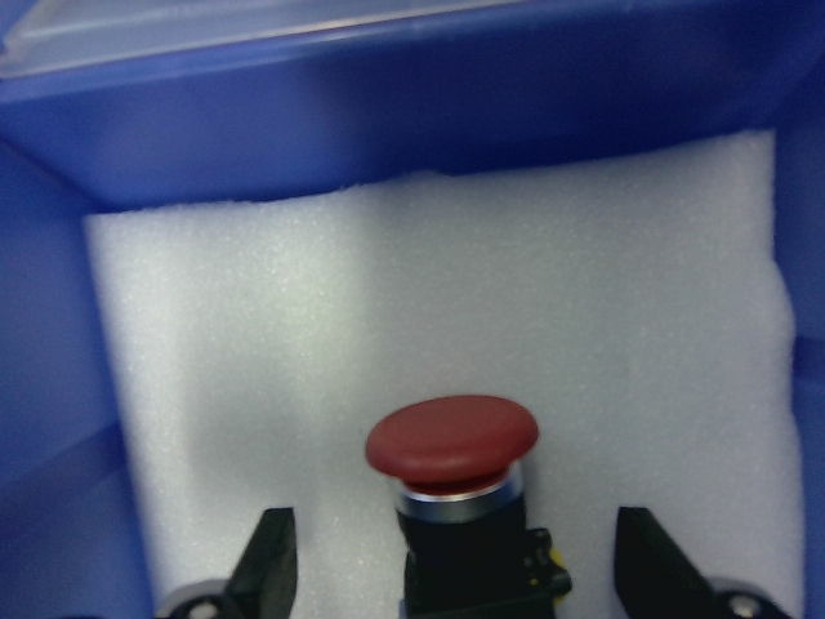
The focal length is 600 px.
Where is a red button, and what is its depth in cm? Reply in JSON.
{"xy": [454, 444], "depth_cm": 12.2}
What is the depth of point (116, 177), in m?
0.14
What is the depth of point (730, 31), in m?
0.12
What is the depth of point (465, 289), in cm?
15.1
